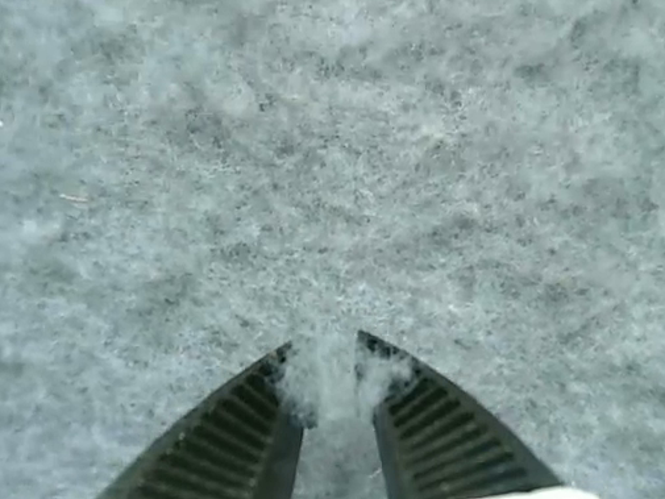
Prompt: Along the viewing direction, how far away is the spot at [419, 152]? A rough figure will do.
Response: 0.14 metres or so.

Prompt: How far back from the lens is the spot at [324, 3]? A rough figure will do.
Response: The depth is 0.15 metres.

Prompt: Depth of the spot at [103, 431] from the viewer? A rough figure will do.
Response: The spot at [103, 431] sits about 0.14 metres away.

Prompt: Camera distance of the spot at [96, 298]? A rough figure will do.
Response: Around 0.14 metres.

